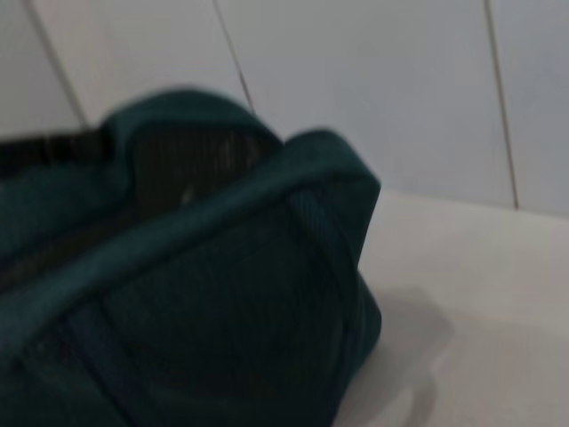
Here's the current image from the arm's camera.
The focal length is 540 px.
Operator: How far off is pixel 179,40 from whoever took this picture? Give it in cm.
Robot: Maybe 73.8 cm.
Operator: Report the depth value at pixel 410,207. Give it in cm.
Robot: Approximately 58.2 cm.
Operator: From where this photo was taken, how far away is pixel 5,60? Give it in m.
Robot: Pixel 5,60 sits about 1.228 m away.
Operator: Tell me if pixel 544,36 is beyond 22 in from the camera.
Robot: no
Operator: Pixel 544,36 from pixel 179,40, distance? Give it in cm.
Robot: 49.1 cm or so.
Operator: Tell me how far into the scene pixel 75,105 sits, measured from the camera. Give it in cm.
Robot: Looks like 132.0 cm.
